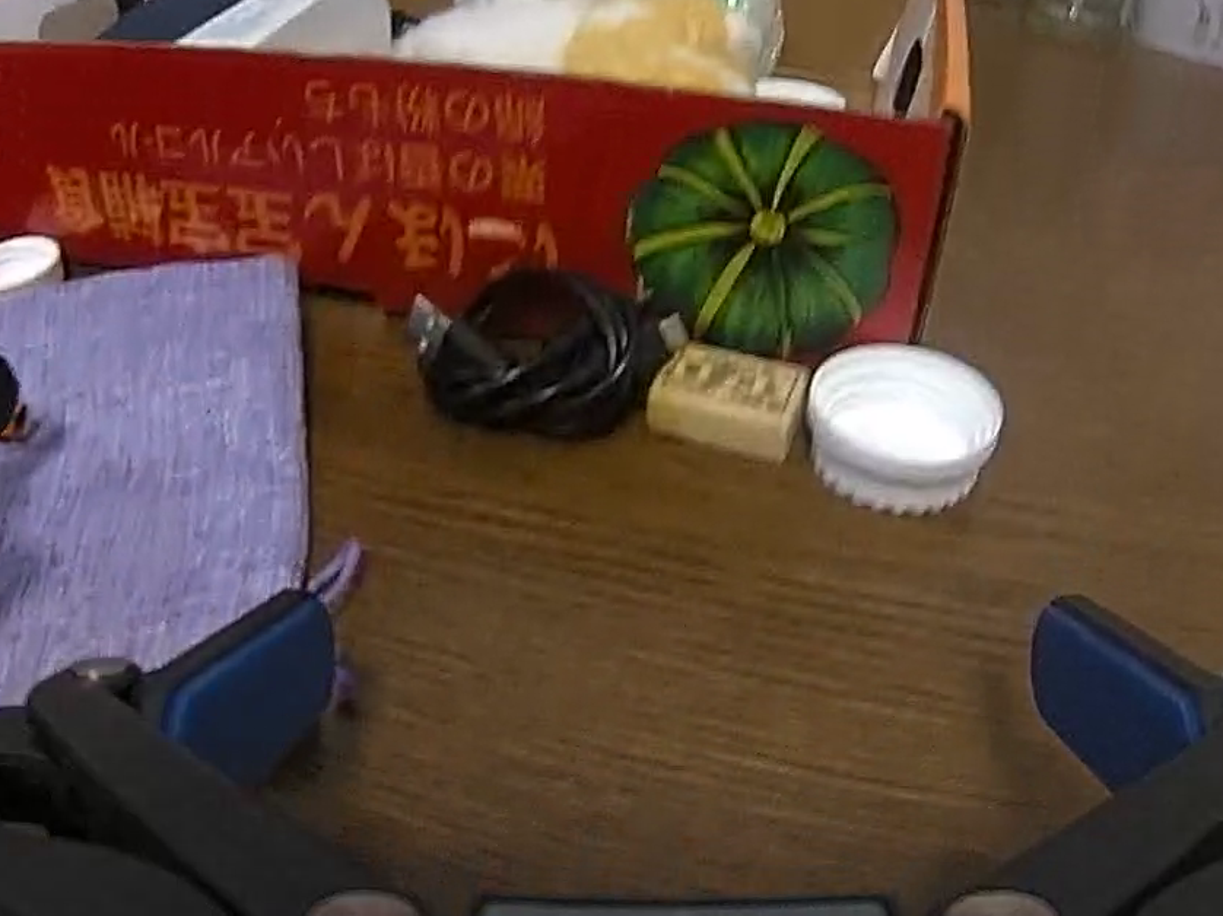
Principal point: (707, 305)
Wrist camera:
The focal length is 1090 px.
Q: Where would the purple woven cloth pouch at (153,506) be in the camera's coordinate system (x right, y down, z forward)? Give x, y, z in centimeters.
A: (-10.7, 3.2, 19.8)
